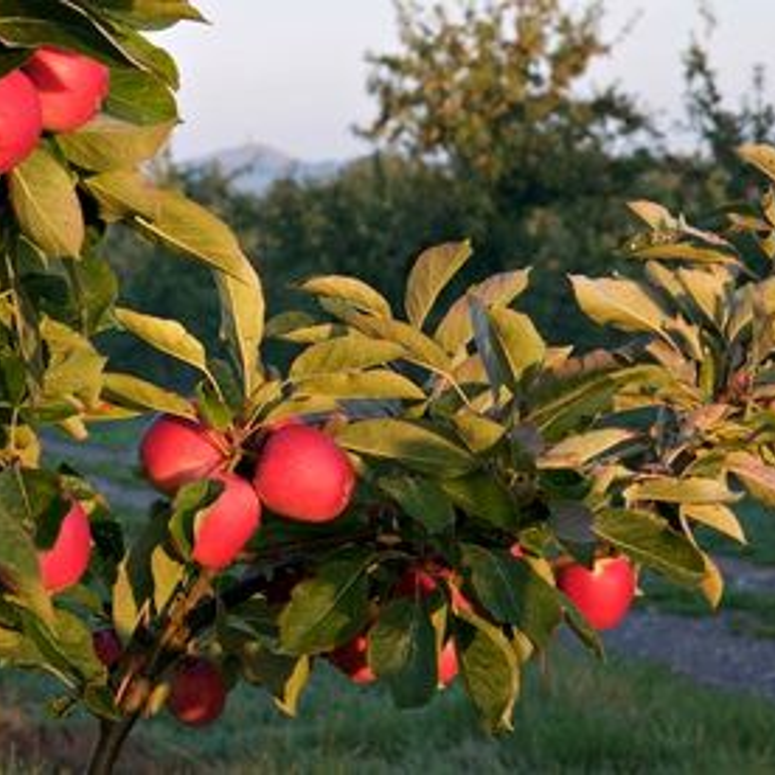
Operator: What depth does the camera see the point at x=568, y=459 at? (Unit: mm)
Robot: ~1341 mm.
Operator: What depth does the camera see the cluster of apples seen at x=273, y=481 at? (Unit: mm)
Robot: ~1328 mm.
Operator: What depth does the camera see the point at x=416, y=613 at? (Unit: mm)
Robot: ~1376 mm.
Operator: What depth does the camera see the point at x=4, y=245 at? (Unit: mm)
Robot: ~1275 mm.
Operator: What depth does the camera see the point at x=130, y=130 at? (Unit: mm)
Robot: ~1242 mm.
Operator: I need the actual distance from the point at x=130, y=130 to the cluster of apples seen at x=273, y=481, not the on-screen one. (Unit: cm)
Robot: ~22.4 cm.
